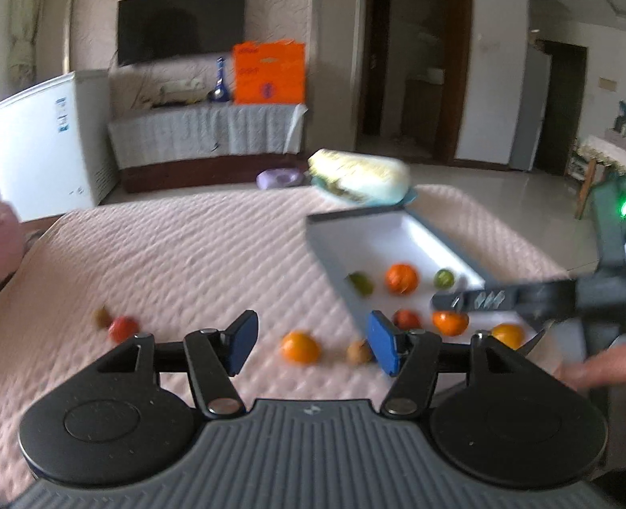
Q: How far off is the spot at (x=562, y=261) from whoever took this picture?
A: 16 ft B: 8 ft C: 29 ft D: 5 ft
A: D
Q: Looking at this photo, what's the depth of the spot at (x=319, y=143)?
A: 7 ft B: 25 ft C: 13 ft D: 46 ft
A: A
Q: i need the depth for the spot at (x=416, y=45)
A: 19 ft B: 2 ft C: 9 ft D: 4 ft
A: C
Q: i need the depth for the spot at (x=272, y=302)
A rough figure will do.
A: 1 ft
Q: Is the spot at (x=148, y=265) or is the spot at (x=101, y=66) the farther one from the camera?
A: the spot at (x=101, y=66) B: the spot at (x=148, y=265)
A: A
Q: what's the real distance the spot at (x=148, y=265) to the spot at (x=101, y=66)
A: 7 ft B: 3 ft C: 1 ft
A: A
